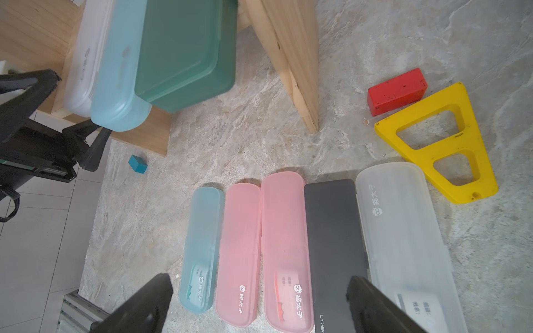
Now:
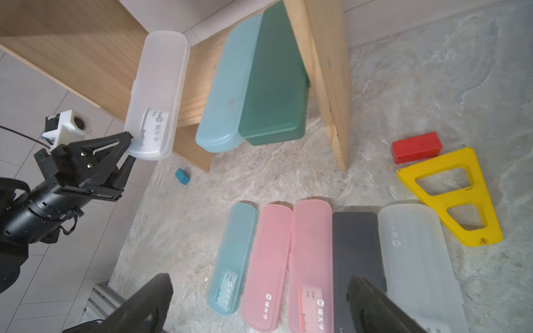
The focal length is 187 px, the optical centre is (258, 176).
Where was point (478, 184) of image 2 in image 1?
[469, 128]
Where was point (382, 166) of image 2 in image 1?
[358, 122]
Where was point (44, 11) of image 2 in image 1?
out of view
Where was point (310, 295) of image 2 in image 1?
[286, 281]
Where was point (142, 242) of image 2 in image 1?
[106, 244]
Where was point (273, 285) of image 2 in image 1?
[246, 276]
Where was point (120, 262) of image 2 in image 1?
[87, 268]
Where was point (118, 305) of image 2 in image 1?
[92, 313]
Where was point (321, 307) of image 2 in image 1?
[298, 293]
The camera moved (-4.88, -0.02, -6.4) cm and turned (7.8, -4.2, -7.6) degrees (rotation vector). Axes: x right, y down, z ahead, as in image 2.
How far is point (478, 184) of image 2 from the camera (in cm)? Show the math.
In image 1: (469, 128)
Lens distortion: small
Without the rotation = (469, 128) rotated by (-7.8, 4.2, 7.6) degrees = (502, 182)
Disparity in x = 502 - 478 = 24 px
Pixels from centre = 502 - 258 = 244 px
Depth = (focal length · move right - pixels from centre · move ahead) / disparity = (187 · (-4.88) - 244 · (-6.4)) / 24 = (-912.56 - (-1561.6)) / 24 = 649.04 / 24 = 27.0 cm
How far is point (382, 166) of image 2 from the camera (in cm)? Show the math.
In image 1: (358, 122)
Lens distortion: small
Without the rotation = (358, 122) rotated by (-7.8, 4.2, 7.6) degrees = (378, 162)
Disparity in x = 378 - 382 = -4 px, too small to triangulate
Depth ≈ 34.2 cm
